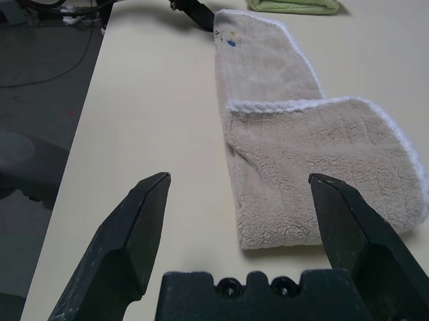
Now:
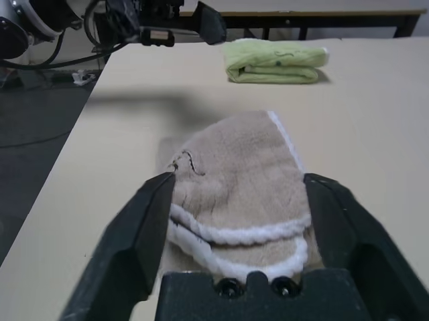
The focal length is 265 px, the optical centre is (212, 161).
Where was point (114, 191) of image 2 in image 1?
[153, 104]
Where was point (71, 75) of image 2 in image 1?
[60, 12]
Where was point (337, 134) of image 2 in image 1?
[357, 62]
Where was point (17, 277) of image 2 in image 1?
[82, 168]
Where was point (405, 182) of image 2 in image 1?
[419, 104]
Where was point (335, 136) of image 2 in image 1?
[355, 63]
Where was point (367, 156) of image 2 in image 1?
[385, 82]
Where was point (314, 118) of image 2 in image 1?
[334, 47]
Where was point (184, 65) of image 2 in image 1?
out of view
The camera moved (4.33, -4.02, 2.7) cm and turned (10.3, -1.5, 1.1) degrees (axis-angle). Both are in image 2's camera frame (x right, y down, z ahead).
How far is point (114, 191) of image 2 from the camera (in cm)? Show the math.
Match in image 1: (153, 104)
Lens distortion: small
Corrected for the turn = (153, 104) rotated by (-10.3, 1.5, -1.1) degrees = (161, 154)
Disparity in x = 161 - 114 = 47 px
Pixels from centre = 161 - 212 = -51 px
Depth = (focal length * move right - pixels from centre * move ahead) / disparity = (265 * 4.33 - (-51) * 2.7) / 47 = (1147.45 - (-137.7)) / 47 = 1285.15 / 47 = 27.3 cm
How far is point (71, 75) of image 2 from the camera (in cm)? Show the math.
Match in image 1: (60, 12)
Lens distortion: small
Corrected for the turn = (60, 12) rotated by (-10.3, 1.5, -1.1) degrees = (78, 74)
Disparity in x = 78 - 71 = 7 px, too small to triangulate
Depth ≈ 262.2 cm
